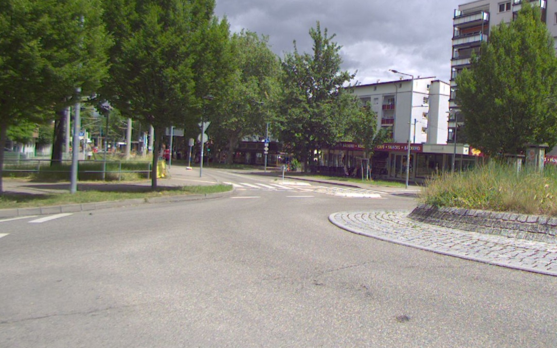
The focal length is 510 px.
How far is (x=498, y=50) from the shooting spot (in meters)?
25.5

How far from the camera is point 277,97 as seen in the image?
51.0 metres

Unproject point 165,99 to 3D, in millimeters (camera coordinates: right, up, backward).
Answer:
(-3975, 2575, -18572)

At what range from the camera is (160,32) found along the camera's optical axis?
659 inches

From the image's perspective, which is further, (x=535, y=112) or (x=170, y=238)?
(x=535, y=112)

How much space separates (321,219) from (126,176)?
55.5 feet

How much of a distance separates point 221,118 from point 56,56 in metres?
58.8

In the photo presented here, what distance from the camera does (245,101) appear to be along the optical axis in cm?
7209

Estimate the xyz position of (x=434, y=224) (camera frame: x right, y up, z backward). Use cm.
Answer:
(305, -95, -963)

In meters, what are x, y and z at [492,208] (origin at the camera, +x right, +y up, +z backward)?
(3.96, -0.63, -8.98)

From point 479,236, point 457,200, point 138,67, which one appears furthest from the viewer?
point 138,67

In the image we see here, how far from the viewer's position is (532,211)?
835cm

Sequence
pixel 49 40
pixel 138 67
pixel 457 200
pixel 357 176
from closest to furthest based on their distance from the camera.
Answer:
pixel 457 200 → pixel 49 40 → pixel 138 67 → pixel 357 176

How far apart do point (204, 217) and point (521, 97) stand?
19774 mm

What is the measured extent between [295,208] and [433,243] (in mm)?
6742

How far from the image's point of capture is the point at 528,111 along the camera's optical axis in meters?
26.0

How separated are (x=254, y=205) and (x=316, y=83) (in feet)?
126

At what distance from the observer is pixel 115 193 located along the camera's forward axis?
15453 millimetres

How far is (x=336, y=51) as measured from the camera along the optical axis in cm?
5233

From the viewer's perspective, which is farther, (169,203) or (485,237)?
(169,203)

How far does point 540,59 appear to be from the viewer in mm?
26479

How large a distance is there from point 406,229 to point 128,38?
11622 millimetres

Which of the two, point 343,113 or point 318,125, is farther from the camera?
point 343,113
